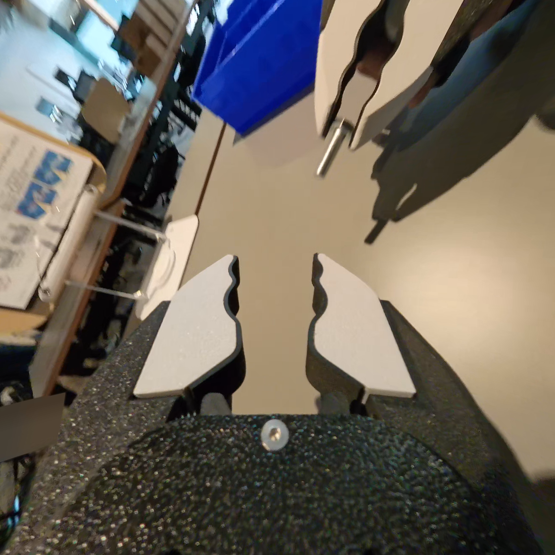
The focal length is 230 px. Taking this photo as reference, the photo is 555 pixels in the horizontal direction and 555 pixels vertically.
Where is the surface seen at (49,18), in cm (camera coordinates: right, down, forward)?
(-434.2, -493.6, 443.0)

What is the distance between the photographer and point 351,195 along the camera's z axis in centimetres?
25.1

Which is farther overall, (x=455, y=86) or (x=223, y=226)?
(x=223, y=226)

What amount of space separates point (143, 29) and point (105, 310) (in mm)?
2292

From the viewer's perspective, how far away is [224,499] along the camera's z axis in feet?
0.14

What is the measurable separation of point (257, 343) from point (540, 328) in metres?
0.23

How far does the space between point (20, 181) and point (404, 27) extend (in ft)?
1.81

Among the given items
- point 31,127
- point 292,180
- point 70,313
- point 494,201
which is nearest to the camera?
point 494,201

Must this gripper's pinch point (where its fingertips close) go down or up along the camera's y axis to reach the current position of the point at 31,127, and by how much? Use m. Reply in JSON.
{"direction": "up", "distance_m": 0.242}

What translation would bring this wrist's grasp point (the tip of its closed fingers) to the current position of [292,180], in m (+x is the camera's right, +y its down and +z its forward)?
(0.021, -0.124, 0.177)

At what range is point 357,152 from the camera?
10.39 inches

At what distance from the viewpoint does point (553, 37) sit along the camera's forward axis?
17.6 cm

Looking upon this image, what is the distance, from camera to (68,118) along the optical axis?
360.8 centimetres

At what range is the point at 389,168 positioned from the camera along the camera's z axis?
23.2 centimetres

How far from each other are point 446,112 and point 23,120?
7.25 m

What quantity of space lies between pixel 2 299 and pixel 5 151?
0.24 meters

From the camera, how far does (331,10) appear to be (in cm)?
13.8

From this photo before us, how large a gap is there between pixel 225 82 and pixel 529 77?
36.8cm

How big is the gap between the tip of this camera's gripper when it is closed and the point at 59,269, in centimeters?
44.3

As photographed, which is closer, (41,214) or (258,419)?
(258,419)

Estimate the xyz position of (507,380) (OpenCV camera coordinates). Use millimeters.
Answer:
(137, 61, 138)

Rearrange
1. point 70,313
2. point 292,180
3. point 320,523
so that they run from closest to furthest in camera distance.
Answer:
point 320,523 < point 292,180 < point 70,313

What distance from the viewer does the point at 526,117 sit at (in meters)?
0.17

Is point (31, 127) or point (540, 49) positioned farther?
point (31, 127)

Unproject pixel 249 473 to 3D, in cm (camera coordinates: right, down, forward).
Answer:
(-0.5, 3.7, 4.5)

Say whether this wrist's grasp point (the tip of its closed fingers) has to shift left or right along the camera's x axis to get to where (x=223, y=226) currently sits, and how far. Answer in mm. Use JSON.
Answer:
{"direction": "left", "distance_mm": 93}

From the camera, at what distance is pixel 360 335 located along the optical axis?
0.260 feet
